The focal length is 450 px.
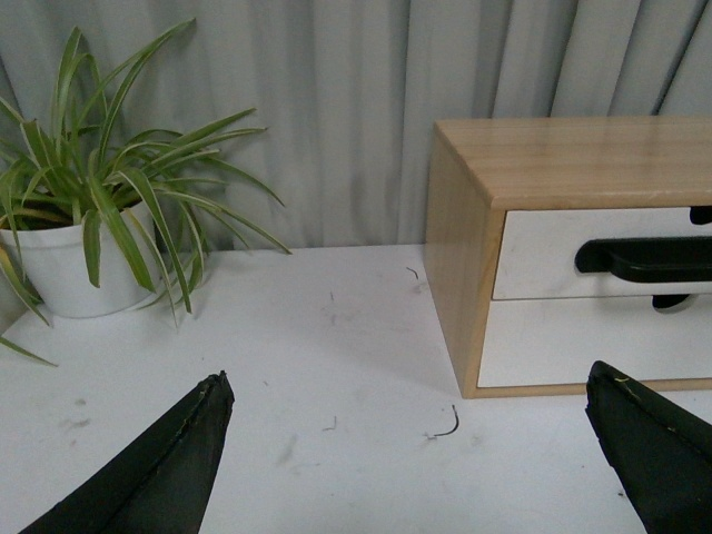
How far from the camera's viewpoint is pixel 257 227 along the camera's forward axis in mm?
646

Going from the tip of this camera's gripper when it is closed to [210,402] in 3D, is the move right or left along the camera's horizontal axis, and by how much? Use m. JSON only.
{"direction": "left", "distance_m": 0.038}

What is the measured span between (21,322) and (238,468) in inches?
14.58

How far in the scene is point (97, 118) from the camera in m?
0.553

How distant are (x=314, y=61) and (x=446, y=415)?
0.436 m

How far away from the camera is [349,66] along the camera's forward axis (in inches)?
21.52

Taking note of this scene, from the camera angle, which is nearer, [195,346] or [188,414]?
[188,414]

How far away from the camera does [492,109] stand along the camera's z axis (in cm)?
57.3

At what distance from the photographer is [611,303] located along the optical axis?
36.4cm

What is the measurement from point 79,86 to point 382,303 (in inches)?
18.00

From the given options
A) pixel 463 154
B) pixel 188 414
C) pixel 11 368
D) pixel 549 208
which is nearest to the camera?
pixel 188 414

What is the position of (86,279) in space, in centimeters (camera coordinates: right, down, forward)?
(-30.9, 0.8, 50.5)

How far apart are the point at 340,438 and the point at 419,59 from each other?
1.441ft

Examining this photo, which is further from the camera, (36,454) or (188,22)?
(188,22)

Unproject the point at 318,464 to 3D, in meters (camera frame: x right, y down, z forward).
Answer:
(-0.031, 0.158, 0.365)

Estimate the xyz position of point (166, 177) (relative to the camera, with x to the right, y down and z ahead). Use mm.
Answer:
(-242, -122, 564)

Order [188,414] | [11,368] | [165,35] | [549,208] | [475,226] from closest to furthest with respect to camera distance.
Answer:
1. [188,414]
2. [549,208]
3. [475,226]
4. [11,368]
5. [165,35]

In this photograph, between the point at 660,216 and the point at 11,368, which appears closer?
the point at 660,216

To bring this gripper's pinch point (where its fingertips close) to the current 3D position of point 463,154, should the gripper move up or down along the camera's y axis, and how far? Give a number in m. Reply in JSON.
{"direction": "up", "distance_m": 0.130}

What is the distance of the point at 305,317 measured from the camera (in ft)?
1.762

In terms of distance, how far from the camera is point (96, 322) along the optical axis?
53.3 cm

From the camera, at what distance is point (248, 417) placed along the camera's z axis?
408mm

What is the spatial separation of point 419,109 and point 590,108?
217mm

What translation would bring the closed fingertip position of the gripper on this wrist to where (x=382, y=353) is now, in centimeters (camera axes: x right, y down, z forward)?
(1.9, 6.5, 37.8)

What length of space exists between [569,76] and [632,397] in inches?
22.46

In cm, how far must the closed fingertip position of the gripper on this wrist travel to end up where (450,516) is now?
28.0

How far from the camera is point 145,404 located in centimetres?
42.3
